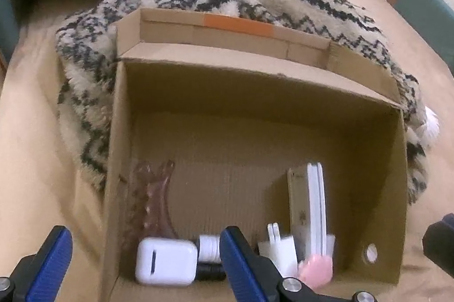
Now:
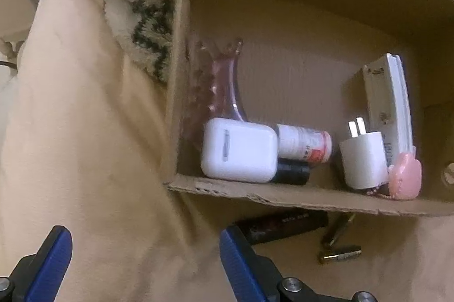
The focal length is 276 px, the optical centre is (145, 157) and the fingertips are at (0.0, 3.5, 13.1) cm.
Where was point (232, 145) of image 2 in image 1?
[158, 262]
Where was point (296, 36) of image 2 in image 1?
[225, 151]
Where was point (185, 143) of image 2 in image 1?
[124, 253]
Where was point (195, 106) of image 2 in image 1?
[133, 221]
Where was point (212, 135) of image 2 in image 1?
[142, 255]
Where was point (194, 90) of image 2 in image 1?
[132, 207]
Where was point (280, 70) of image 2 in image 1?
[207, 186]
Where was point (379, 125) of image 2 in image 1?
[297, 224]
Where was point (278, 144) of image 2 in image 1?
[198, 256]
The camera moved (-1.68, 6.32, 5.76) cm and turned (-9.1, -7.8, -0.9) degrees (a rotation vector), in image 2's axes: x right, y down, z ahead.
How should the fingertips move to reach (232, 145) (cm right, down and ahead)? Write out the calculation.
In image 1: (158, 262)
Lens distortion: too large to triangulate
Depth by eye: about 18.1 cm
Right of the camera: about 5.9 cm
Down from the camera: about -0.8 cm
Offset = (right, down, depth) - fingertips = (5.9, -0.8, 18.1) - (0.0, 3.5, 13.1) = (5.9, -4.3, 5.0) cm
Would the fingertips close on that exact spot? no
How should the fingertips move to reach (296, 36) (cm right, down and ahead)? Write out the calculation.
In image 1: (225, 151)
Lens distortion: too large to triangulate
Depth by eye: about 21.0 cm
Right of the camera: about 14.0 cm
Down from the camera: about -11.3 cm
Offset = (right, down, depth) - fingertips = (14.0, -11.3, 21.0) - (0.0, 3.5, 13.1) = (14.0, -14.8, 7.9) cm
Would the fingertips close on that exact spot? no
